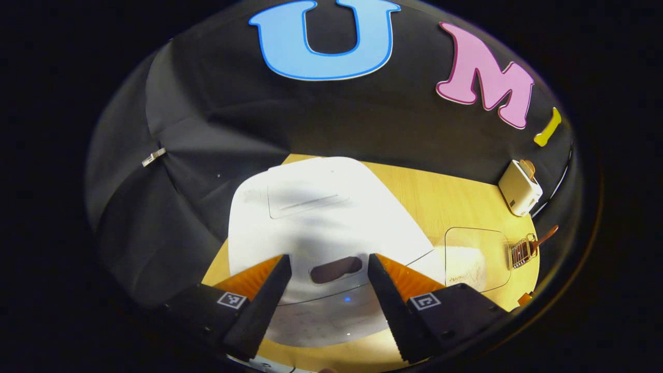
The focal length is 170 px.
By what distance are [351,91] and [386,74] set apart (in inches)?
3.91

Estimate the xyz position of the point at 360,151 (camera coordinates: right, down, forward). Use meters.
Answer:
(0.097, -0.150, 0.532)

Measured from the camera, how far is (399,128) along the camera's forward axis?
407 mm

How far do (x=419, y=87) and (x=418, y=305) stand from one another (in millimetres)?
435

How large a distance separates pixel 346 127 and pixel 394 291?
1.499 ft

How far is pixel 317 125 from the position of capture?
45.2 cm

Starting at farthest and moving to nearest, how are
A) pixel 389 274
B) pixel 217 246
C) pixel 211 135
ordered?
pixel 217 246 → pixel 211 135 → pixel 389 274

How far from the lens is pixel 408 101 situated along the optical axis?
319mm

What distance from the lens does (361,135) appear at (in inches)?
18.22

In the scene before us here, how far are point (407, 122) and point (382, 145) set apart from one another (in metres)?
0.13

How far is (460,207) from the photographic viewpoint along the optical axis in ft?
1.44

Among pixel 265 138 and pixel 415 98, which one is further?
pixel 265 138

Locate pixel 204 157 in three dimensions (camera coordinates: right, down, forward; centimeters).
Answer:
(-48.9, -14.7, 49.5)

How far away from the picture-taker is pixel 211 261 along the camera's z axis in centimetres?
57.3

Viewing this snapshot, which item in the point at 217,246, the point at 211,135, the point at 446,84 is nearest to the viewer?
the point at 446,84

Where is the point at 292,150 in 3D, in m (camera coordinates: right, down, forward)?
(-0.149, -0.177, 0.606)

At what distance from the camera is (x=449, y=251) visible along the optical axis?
0.30 meters

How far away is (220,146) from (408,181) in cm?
71.3

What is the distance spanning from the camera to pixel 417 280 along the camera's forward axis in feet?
0.32

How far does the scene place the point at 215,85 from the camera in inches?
12.07

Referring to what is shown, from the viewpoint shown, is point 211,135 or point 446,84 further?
point 211,135

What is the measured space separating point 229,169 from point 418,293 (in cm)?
72.5
